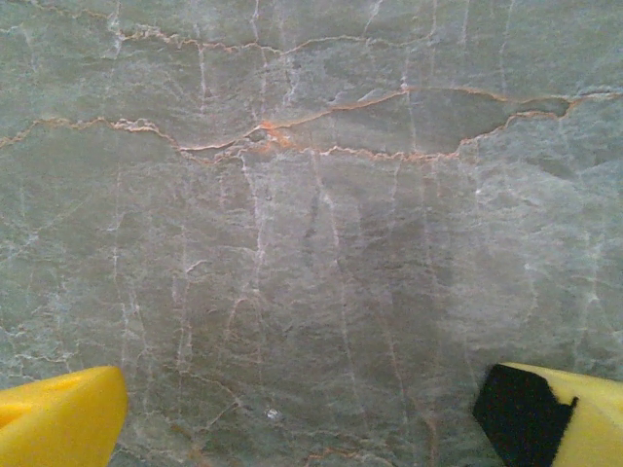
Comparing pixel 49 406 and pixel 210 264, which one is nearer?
pixel 49 406

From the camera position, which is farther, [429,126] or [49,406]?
[429,126]

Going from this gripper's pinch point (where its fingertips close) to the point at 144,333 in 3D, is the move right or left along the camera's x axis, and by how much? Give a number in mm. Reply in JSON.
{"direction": "left", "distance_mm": 47}

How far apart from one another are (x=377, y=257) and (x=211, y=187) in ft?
0.158

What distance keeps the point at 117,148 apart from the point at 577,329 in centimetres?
12.8

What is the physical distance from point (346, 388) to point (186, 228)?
6.0 centimetres

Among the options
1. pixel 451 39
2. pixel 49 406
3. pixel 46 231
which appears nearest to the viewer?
pixel 49 406

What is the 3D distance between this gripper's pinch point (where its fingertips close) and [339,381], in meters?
0.008

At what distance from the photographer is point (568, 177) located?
87mm

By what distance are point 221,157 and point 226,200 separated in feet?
0.040

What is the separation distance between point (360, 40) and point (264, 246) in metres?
0.059

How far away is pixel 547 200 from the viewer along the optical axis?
0.087 m

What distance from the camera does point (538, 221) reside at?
0.087 meters

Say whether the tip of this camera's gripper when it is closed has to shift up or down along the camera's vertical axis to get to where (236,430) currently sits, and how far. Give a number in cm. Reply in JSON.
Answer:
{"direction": "down", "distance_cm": 1.7}

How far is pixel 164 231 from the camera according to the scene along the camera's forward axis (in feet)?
0.351

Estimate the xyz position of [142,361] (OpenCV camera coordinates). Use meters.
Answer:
(-0.046, 0.036, 0.107)

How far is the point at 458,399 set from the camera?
0.294 feet

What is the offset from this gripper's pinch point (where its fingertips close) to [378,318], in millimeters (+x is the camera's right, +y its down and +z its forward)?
(16, -14, 1)

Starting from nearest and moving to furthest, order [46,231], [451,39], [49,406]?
[49,406] < [451,39] < [46,231]

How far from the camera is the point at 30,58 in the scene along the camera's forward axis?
119 millimetres

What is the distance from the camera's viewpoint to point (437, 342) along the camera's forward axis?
0.091 metres

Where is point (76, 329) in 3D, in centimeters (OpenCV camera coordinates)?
(-6.8, 2.8, 11.2)

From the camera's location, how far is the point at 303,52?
10.1 cm

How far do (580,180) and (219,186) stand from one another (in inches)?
3.45

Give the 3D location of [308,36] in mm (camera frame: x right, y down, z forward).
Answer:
(0, -52, 100)

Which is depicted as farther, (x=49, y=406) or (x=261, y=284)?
(x=261, y=284)

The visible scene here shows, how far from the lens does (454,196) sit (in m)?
0.092
